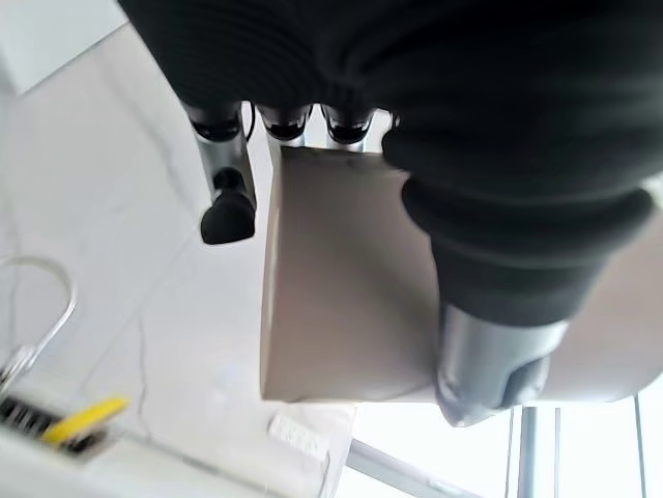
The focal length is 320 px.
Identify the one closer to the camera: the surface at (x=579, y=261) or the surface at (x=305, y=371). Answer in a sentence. The surface at (x=579, y=261) is nearer.
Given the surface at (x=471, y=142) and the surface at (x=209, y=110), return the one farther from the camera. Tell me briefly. Farther: the surface at (x=209, y=110)
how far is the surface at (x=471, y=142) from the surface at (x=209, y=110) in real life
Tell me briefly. Around 7.9cm, point to point.
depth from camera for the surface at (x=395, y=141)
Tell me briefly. Around 6.3cm.
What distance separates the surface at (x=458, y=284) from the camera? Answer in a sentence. It's 6.8cm away.
